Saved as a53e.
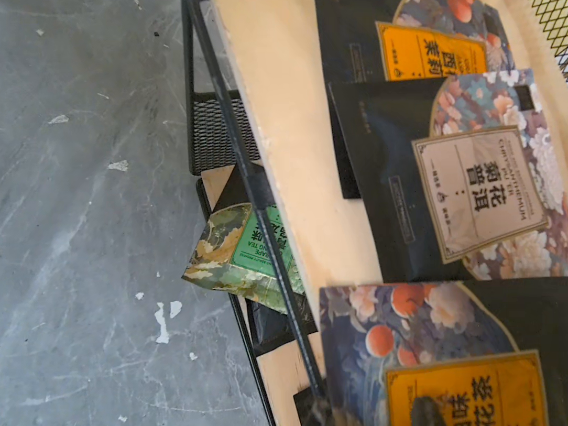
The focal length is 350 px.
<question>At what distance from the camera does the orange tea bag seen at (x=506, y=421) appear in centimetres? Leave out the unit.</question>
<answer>8.2</answer>
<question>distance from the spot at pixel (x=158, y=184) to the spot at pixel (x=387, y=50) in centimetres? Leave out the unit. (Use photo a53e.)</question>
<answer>19.7</answer>
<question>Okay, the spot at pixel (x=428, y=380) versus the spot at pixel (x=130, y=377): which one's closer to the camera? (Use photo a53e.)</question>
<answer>spot at pixel (x=428, y=380)</answer>
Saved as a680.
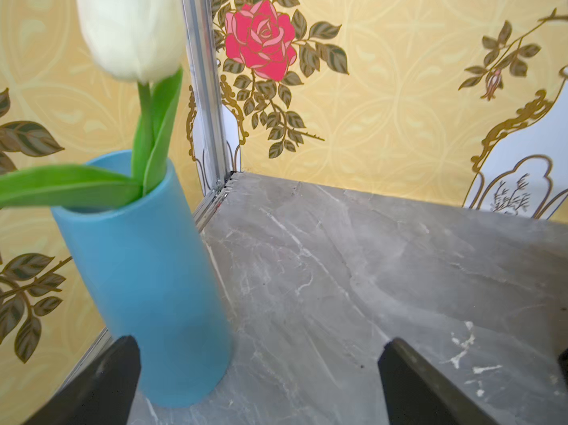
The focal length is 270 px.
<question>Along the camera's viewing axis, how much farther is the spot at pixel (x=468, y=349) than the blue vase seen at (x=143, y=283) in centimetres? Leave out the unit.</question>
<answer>15.2</answer>
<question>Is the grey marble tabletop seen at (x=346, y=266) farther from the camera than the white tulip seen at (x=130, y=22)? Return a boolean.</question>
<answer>true</answer>
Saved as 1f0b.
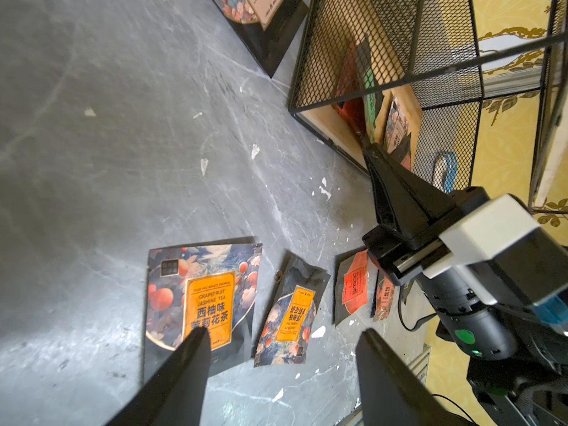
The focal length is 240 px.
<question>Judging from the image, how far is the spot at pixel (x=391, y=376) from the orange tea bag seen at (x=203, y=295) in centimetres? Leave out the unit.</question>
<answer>12.3</answer>
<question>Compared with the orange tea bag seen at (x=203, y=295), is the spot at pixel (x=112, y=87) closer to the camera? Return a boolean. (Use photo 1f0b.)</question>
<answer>true</answer>
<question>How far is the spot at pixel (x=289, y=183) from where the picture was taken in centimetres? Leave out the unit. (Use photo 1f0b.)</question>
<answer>21.2</answer>
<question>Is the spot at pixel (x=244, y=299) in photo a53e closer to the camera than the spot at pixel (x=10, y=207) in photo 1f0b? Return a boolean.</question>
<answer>false</answer>
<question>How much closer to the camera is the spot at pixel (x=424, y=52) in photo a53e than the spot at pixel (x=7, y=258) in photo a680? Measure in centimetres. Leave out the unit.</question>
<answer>11.0</answer>
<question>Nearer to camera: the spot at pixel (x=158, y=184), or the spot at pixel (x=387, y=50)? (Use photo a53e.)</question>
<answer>spot at pixel (x=387, y=50)</answer>
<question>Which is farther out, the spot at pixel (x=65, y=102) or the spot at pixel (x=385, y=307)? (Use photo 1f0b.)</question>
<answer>spot at pixel (x=385, y=307)</answer>
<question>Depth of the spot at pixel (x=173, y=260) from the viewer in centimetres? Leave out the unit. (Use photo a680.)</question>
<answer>16.9</answer>
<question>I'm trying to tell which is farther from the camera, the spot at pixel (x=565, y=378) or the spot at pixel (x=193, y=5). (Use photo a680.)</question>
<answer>spot at pixel (x=193, y=5)</answer>
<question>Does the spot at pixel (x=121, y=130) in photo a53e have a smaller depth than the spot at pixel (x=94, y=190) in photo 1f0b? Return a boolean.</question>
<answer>false</answer>
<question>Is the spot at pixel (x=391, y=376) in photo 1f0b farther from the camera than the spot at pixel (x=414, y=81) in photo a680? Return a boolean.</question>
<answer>false</answer>
